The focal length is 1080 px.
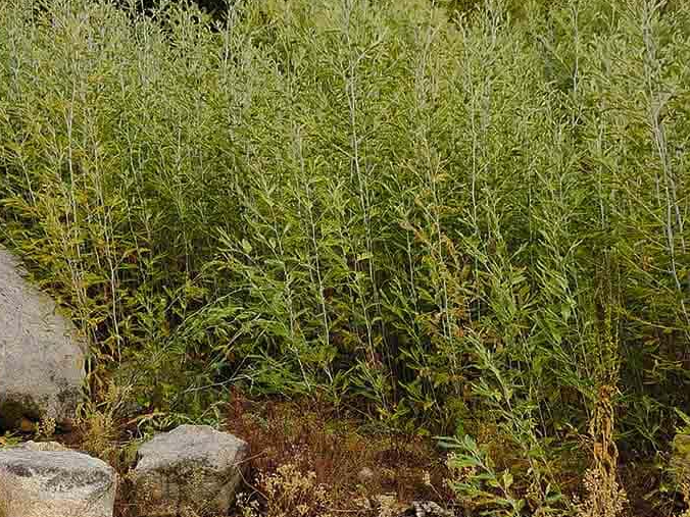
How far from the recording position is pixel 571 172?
17.1ft

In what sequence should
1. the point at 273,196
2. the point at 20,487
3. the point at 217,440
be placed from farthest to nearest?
the point at 273,196
the point at 217,440
the point at 20,487

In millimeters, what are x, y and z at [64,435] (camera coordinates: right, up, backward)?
(-1395, -891, -5394)

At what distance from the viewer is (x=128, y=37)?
7.49 m

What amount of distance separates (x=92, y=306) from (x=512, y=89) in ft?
8.66

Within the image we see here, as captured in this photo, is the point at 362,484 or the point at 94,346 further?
the point at 94,346

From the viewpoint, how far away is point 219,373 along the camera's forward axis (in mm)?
5921

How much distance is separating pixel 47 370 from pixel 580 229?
2.78m

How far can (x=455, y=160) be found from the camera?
5658 millimetres

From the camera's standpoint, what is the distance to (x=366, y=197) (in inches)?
222

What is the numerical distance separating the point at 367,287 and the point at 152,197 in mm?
1473

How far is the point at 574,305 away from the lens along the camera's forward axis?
4.72 meters

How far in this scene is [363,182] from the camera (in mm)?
5600

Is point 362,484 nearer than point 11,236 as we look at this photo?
Yes

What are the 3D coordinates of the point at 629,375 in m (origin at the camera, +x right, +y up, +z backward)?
(1.40, -0.58, -5.20)

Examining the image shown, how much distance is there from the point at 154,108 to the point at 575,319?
2.91m

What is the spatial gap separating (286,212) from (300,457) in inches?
49.7

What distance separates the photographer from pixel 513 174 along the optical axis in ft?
18.9

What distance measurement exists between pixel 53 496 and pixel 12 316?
193cm

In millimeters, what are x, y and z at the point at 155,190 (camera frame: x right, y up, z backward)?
(-1113, 393, -6506)

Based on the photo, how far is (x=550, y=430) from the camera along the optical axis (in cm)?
509

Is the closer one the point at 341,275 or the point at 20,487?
the point at 20,487

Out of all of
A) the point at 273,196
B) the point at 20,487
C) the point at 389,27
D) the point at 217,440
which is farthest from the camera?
the point at 389,27
